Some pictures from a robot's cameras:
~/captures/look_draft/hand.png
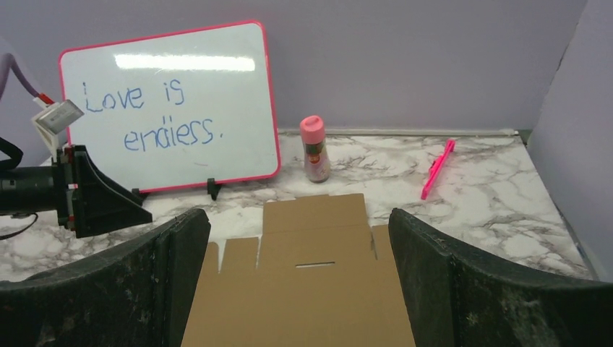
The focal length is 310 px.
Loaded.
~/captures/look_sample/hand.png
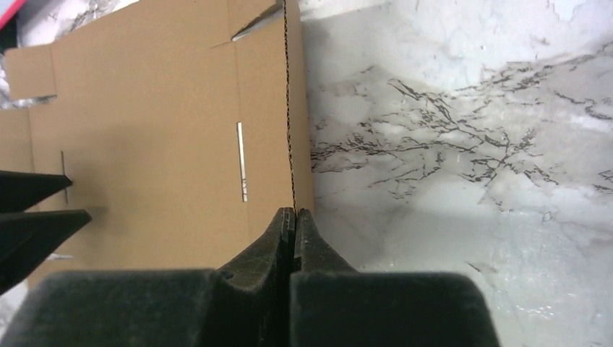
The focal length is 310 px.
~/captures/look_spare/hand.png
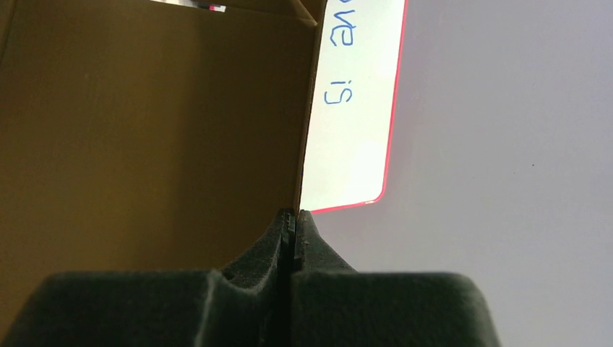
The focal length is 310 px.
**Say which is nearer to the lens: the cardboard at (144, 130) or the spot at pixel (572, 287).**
the cardboard at (144, 130)

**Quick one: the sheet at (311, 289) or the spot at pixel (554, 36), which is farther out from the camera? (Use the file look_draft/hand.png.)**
the spot at pixel (554, 36)

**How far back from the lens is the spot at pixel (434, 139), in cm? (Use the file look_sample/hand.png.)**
17.4 centimetres

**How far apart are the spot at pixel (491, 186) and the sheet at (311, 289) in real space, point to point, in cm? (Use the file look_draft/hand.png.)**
36.4 centimetres

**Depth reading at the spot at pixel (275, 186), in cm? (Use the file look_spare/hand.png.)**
18.5 centimetres

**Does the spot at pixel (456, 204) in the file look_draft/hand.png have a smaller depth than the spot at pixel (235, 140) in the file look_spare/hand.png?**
no

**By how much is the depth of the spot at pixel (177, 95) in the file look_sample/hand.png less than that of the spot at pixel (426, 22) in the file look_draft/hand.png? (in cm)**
29.8 centimetres

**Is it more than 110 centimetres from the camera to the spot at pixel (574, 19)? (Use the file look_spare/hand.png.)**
no

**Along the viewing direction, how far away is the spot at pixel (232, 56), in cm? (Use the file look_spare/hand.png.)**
18.8 centimetres

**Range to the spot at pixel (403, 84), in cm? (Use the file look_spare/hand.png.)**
56.4 centimetres

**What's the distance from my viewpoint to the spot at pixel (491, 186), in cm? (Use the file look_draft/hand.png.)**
54.9 centimetres

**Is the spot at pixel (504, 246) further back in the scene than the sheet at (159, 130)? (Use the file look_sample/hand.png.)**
no

